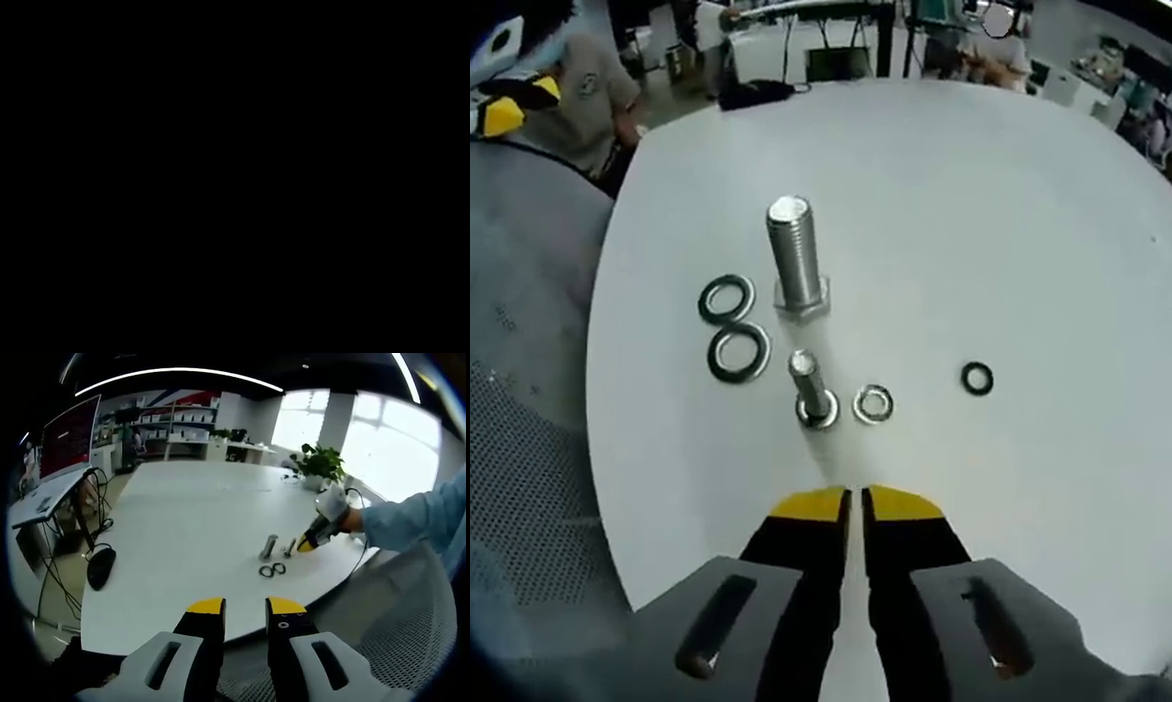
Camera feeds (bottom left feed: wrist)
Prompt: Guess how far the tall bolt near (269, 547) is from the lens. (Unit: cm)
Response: It's roughly 35.7 cm from the lens.

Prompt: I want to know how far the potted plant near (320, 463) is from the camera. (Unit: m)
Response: Depth: 0.876 m.

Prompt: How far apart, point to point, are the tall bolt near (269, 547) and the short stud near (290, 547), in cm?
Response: Estimated: 7.1 cm.

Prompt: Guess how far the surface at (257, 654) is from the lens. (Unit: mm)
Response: I'd say 196 mm.

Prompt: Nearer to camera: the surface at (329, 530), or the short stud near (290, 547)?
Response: the surface at (329, 530)

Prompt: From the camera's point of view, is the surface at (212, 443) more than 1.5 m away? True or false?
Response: true

